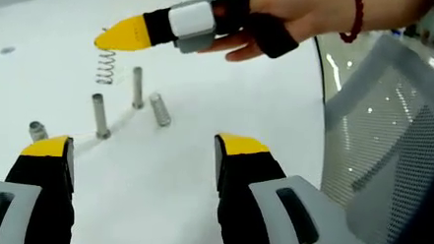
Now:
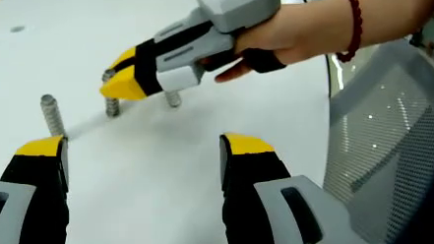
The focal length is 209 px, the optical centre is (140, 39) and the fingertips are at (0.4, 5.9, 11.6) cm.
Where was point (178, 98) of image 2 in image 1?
[166, 117]
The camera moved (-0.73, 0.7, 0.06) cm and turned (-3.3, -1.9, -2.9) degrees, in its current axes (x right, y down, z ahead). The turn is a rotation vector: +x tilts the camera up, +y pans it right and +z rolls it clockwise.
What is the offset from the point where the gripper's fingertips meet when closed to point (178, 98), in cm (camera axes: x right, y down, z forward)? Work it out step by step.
In image 1: (166, 117)
Lens distortion: small
Without the rotation = (166, 117) rotated by (3.3, 1.9, 2.9) degrees = (169, 105)
Disparity in x = 169 - 178 = -9 px, too small to triangulate
Depth by eye: about 24.6 cm
Right of the camera: about 4.7 cm
Down from the camera: about 7.2 cm
Offset = (right, down, depth) - fingertips = (4.7, 7.2, 24.6) - (0.4, 5.9, 11.6) = (4.3, 1.3, 13.0) cm
If I closed now, would that point be between the fingertips? no
